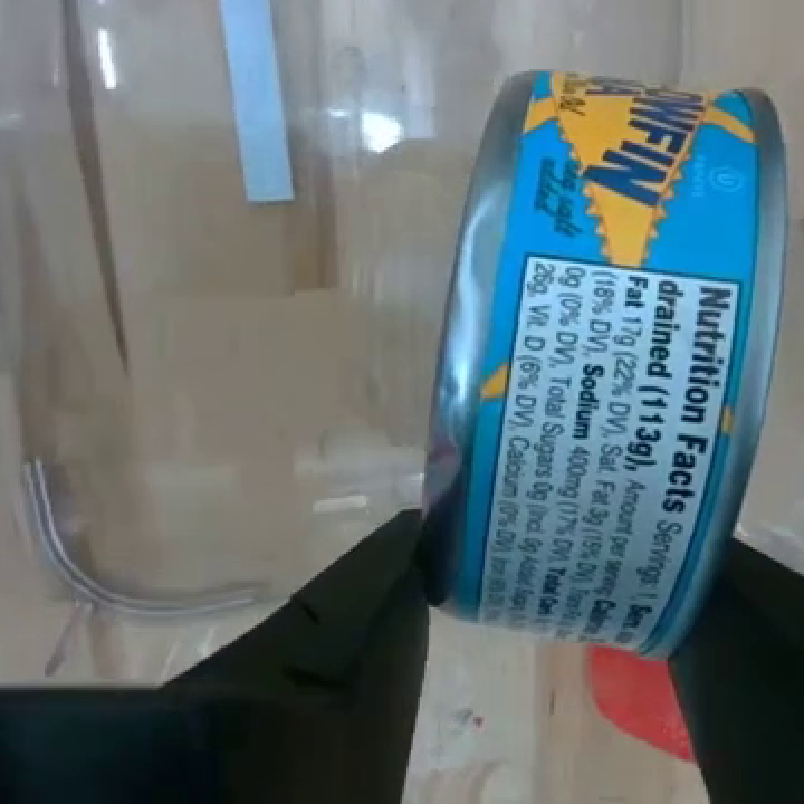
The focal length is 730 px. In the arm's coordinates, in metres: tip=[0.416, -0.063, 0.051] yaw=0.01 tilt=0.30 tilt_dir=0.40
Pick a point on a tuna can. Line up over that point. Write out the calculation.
Tuna can: pixel (615, 289)
Going straight down, the gripper lands at: (546, 534)
Error right in the picture ~ -0.003 m
Error up in the picture ~ 0.038 m
Picture right, in the arm's axes = (cos(yaw), sin(yaw)) = (cos(0.01), sin(0.01)) = (1.000, 0.010)
Picture up, in the arm's axes = (-sin(yaw), cos(yaw)) = (-0.010, 1.000)
Move = error right * picture right + error up * picture up = -0.003 * (1.000, 0.010) + 0.038 * (-0.010, 1.000) = (-0.003, 0.038) m
Target = tip + move = (0.416, -0.063) + (-0.003, 0.038) = (0.413, -0.025) m
Distance to move = sqrt((-0.003)**2 + 0.038**2) = 0.038 m
Lined up already (within 0.02 m)? 0.038 >= 0.02, so no
